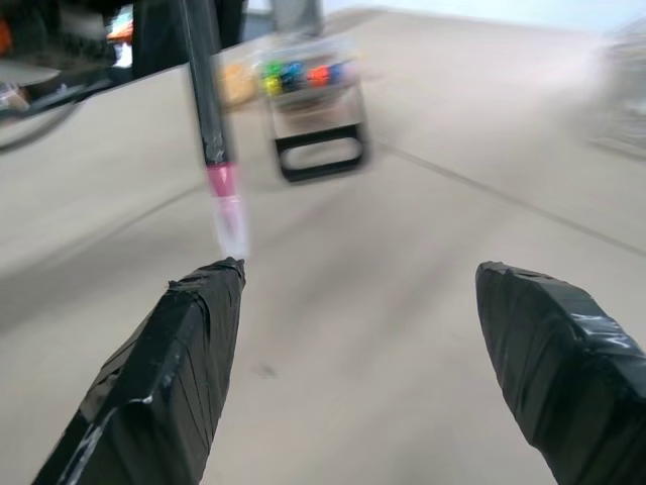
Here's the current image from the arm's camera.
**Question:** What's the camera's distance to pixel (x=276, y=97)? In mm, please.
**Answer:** Around 304mm.

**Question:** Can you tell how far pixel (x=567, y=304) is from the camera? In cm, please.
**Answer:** It's about 6.9cm away.

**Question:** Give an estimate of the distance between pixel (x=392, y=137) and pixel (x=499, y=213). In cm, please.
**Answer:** Straight line: 13.5cm.

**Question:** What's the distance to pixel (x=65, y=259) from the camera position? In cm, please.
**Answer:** Approximately 30.7cm.

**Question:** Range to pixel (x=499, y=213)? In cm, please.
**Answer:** Estimated at 26.8cm.

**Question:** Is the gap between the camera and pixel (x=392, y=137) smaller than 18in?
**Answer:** Yes

